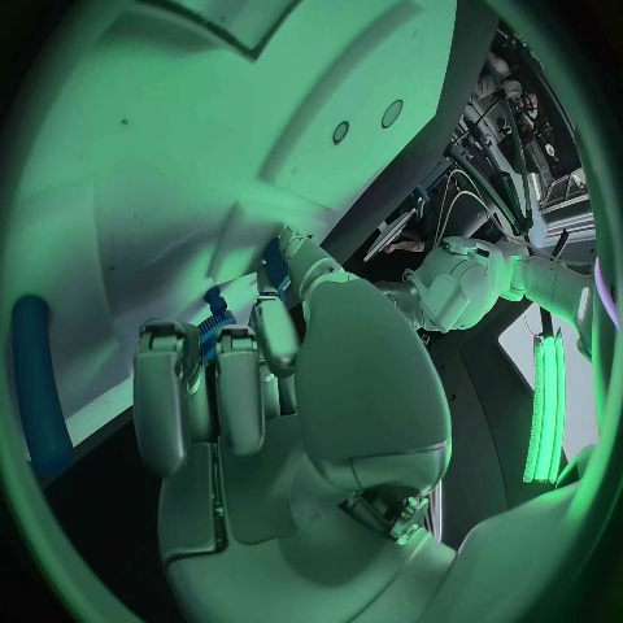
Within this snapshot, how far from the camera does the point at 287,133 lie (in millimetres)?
64

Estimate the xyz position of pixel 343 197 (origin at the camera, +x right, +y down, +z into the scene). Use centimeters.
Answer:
(3.7, -8.8, 15.4)

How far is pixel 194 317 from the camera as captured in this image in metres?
0.133

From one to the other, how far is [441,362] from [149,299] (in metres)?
3.081

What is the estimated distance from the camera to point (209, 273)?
0.351 feet

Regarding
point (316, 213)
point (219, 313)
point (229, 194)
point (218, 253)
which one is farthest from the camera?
point (316, 213)

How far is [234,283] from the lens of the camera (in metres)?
0.144

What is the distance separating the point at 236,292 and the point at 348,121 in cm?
14.5

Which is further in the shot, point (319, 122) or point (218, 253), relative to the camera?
point (218, 253)

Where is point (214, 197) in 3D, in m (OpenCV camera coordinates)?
(-0.041, -0.042, 0.067)

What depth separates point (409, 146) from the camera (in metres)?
0.157

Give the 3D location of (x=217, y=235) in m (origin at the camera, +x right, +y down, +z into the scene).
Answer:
(-0.049, -0.034, 0.087)

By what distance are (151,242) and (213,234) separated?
0.113 ft

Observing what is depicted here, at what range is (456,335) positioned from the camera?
2.240 m

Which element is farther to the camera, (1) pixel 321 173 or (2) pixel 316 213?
(2) pixel 316 213

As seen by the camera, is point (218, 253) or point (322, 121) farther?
point (218, 253)

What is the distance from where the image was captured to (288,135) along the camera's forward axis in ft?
0.213

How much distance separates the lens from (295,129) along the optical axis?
6.3 cm

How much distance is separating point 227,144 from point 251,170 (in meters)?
0.019

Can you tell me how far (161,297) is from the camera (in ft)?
0.275

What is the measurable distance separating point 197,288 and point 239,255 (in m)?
0.036

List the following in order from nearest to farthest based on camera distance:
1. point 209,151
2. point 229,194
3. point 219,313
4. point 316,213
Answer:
point 209,151
point 229,194
point 219,313
point 316,213

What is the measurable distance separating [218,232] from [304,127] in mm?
62
